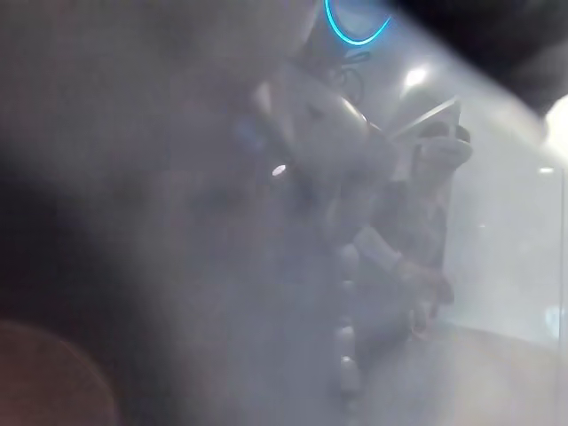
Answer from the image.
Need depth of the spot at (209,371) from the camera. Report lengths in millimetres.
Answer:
102 mm
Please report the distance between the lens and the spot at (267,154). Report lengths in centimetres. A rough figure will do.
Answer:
13 cm
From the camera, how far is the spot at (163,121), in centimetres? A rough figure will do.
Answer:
10 cm
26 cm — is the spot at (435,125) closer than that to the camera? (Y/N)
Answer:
Y
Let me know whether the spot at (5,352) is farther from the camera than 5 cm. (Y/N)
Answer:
Y
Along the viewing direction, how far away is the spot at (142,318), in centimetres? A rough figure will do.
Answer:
9 cm
